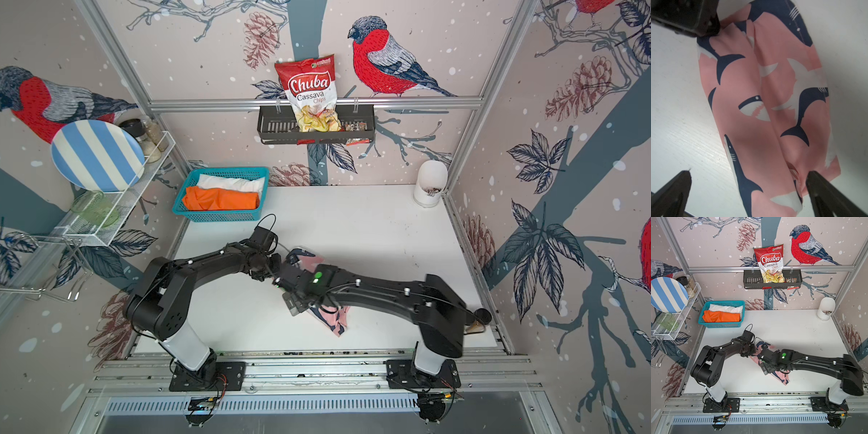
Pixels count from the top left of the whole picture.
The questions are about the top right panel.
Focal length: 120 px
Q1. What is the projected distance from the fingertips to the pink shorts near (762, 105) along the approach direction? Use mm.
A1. 68 millimetres

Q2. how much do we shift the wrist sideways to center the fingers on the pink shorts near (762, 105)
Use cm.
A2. 1.6 centimetres right

